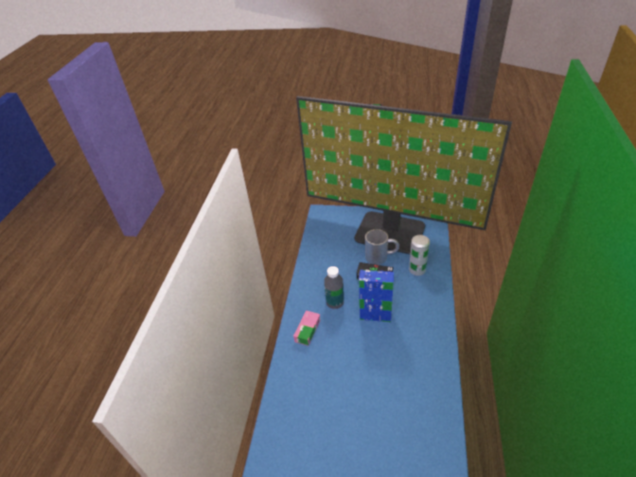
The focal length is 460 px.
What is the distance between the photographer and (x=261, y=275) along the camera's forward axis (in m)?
2.04

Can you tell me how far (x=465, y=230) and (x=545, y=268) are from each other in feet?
4.24

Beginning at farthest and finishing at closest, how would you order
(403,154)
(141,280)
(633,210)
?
1. (141,280)
2. (403,154)
3. (633,210)

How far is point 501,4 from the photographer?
7.415 ft

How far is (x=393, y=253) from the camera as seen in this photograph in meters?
1.50

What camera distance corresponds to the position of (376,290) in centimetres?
124.3

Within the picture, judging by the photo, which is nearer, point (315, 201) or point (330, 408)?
point (330, 408)

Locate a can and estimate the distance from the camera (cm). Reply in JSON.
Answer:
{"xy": [418, 255], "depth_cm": 138.5}

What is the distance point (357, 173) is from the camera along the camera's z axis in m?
1.48

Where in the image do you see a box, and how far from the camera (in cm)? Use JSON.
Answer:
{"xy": [307, 327], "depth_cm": 130.1}

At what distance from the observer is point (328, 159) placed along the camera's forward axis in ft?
4.87

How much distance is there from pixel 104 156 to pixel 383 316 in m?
1.89

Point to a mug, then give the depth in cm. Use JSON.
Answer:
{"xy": [378, 251], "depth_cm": 145.6}

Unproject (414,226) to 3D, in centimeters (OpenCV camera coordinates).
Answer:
(33.6, -4.2, 160.5)

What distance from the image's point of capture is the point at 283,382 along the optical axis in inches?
47.84

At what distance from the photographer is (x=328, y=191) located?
1578 mm

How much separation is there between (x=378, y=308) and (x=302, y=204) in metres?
1.71

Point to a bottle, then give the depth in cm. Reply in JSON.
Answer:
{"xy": [334, 289], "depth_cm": 131.7}

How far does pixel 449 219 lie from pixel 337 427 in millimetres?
727

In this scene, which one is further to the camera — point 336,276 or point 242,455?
point 242,455

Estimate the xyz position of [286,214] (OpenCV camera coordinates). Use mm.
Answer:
(-199, -152, 2879)
